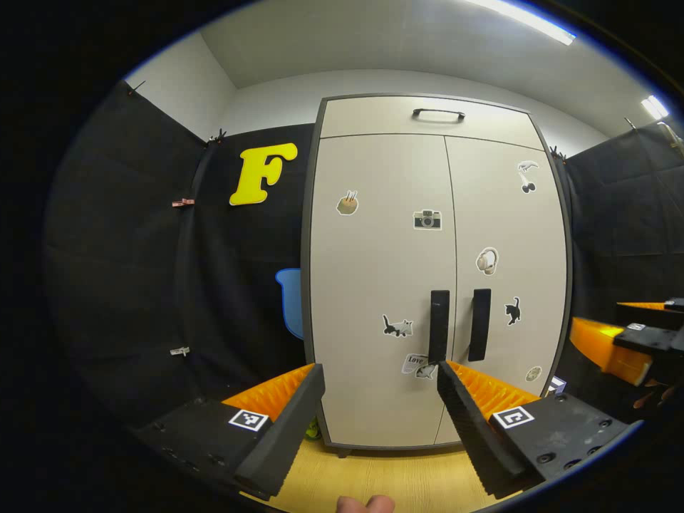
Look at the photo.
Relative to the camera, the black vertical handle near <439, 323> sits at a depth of 12.7 in.
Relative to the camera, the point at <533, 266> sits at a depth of 12.5 in.
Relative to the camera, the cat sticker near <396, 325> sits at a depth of 14.6 in.
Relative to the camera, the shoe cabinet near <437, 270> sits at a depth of 14.2 in.
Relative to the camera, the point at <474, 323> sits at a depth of 12.2 in.
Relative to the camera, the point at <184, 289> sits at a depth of 32.1 in.
